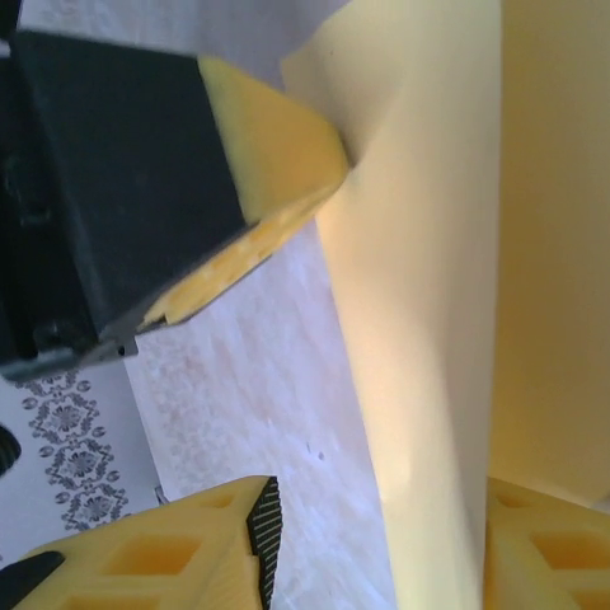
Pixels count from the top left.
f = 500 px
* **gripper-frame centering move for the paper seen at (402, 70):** right by 1 centimetre and up by 7 centimetres
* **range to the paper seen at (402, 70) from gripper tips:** 9 centimetres
